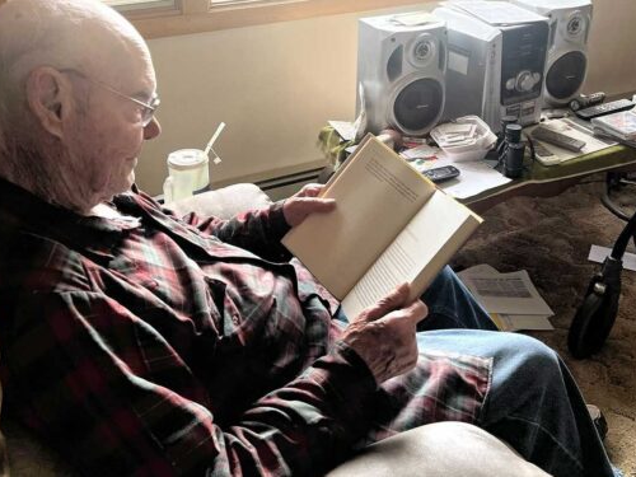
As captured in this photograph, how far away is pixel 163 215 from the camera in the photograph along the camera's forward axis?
132cm

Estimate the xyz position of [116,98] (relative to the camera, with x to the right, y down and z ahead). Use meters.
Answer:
(-0.28, -0.19, 1.06)

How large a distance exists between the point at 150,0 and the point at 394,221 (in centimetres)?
132

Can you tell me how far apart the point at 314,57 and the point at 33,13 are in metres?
1.62

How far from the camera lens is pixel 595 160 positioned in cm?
211

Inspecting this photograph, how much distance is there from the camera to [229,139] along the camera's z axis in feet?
8.38

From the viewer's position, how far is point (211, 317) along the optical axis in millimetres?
1159

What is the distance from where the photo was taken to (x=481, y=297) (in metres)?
2.28

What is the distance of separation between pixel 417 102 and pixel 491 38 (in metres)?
0.26

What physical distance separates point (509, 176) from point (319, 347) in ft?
2.99

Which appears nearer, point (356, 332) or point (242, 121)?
point (356, 332)

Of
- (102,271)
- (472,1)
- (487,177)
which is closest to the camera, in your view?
(102,271)

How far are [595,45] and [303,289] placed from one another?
2.32 meters

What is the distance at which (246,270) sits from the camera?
52.4 inches

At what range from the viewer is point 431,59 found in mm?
2167

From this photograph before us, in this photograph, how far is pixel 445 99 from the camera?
233 centimetres

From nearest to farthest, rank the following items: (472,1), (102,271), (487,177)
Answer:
(102,271)
(487,177)
(472,1)

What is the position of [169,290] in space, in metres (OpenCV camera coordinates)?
(-0.22, 0.08, 1.13)

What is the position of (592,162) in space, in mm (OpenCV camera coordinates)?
(743, -207, 2101)

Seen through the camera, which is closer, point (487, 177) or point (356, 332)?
point (356, 332)

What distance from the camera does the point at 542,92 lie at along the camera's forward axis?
2.30 meters

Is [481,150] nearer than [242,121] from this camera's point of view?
Yes

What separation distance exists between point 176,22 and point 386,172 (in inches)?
46.1
